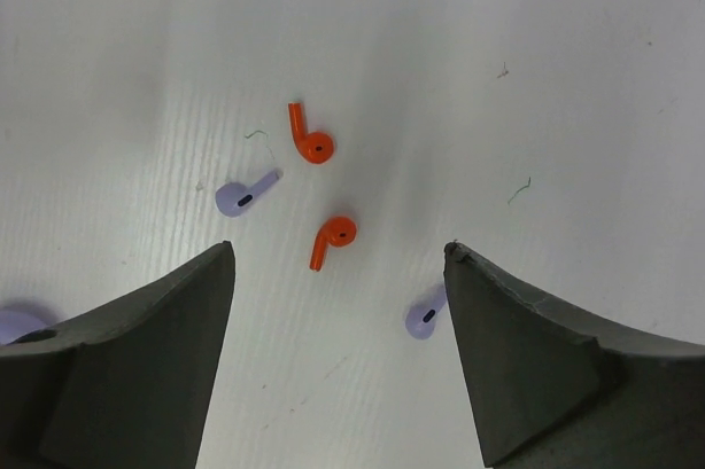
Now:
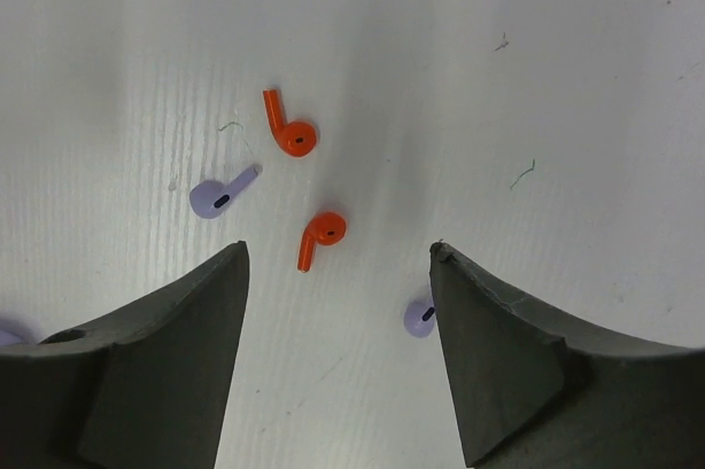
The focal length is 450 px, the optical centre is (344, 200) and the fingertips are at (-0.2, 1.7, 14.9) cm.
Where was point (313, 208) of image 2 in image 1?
[327, 212]
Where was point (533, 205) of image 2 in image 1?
[528, 220]
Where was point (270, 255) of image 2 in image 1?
[284, 254]
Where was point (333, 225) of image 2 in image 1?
[345, 228]
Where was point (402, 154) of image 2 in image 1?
[410, 166]
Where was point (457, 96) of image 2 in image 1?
[461, 117]
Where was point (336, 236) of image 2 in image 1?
[347, 239]
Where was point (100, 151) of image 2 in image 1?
[136, 151]
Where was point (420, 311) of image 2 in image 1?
[421, 314]
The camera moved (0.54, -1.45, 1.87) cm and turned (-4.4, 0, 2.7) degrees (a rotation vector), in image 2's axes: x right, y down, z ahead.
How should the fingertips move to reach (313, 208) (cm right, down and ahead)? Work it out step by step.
Match in image 1: (327, 212)
Lens distortion: small
Corrected for the turn = (327, 212) rotated by (4.4, 0, -2.7) degrees = (327, 178)
Disparity in y = 178 - 208 = -30 px
Pixels from centre = 178 - 200 = -22 px
Depth = (focal length * move down - pixels from centre * move ahead) / disparity = (450 * (-1.45) - (-22) * 1.87) / (-30) = (-652.5 - (-41.14)) / (-30) = -611.36 / (-30) = 20.4 cm
Right of the camera = (x - centre x) * depth / focal length = (313 - 344) * 20.4 / 450 = -1.4 cm
Down from the camera = (y - centre y) * depth / focal length = (208 - 200) * 20.4 / 450 = 0.4 cm
From the fingertips = (right, down, depth) - fingertips = (-1.4, 0.4, 20.4) - (-0.2, 1.7, 14.9) = (-1.2, -1.3, 5.5) cm
Is that point where the fingertips would close? no
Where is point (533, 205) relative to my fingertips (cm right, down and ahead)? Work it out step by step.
Match in image 1: (528, 220)
Lens distortion: small
Corrected for the turn = (528, 220) rotated by (4.4, 0, -2.7) degrees = (528, 177)
Disparity in y = 177 - 205 = -28 px
Pixels from centre = 177 - 200 = -23 px
Depth = (focal length * move down - pixels from centre * move ahead) / disparity = (450 * (-1.45) - (-23) * 1.87) / (-28) = (-652.5 - (-43.01)) / (-28) = -609.49 / (-28) = 21.8 cm
Right of the camera = (x - centre x) * depth / focal length = (533 - 344) * 21.8 / 450 = 9.2 cm
Down from the camera = (y - centre y) * depth / focal length = (205 - 200) * 21.8 / 450 = 0.2 cm
From the fingertips = (right, down, depth) - fingertips = (9.2, 0.2, 21.8) - (-0.2, 1.7, 14.9) = (9.4, -1.5, 6.9) cm
Is that point where the fingertips would close? no
